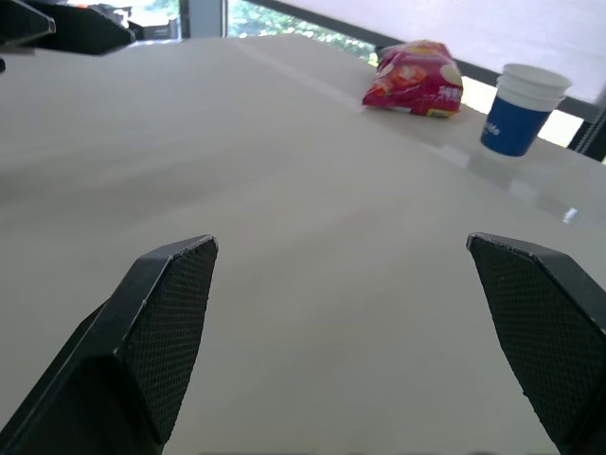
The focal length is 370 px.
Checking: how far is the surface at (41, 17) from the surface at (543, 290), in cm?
Approximately 23.4 cm.
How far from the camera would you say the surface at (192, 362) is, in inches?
Approximately 3.2 in.
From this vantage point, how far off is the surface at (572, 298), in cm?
Approximately 6.4 cm.
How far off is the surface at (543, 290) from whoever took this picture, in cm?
Approximately 7.1 cm.
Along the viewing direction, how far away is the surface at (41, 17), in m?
Approximately 0.178 m.
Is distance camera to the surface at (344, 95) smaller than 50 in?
Yes.
